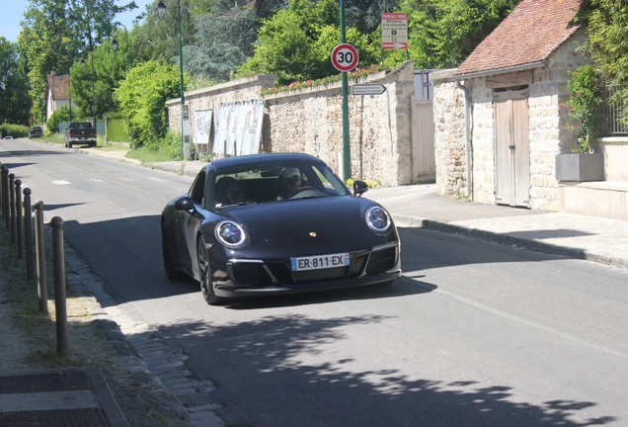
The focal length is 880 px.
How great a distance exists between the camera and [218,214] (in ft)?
29.4

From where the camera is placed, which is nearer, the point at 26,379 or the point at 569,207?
the point at 26,379

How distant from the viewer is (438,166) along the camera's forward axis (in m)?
20.3

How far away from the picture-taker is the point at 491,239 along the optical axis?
13484 mm

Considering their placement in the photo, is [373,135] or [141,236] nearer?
[141,236]

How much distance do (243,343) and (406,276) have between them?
10.7 ft

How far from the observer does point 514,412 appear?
509 cm

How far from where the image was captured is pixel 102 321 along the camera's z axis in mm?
7961

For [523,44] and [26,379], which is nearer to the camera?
[26,379]

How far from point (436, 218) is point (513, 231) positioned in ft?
7.40

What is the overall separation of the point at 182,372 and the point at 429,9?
107 feet

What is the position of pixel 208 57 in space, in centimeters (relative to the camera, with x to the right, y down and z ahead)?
(-703, -1040, 5909)

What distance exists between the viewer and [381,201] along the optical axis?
19.6 meters

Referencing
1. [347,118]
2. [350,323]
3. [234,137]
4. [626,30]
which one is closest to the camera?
[350,323]

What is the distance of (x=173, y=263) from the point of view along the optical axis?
34.3ft

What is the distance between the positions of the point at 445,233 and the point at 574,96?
361 cm

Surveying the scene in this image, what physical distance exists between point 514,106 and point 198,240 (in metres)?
9.98

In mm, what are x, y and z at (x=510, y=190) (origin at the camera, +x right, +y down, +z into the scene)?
(3921, -462, 17594)

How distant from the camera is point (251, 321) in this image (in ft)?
26.3

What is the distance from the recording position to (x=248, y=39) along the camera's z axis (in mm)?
59219

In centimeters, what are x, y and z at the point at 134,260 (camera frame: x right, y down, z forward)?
(-254, 66, 1252)

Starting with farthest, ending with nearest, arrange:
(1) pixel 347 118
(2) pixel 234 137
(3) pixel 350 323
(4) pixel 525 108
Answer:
1. (2) pixel 234 137
2. (1) pixel 347 118
3. (4) pixel 525 108
4. (3) pixel 350 323

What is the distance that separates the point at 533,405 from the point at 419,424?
0.73 metres
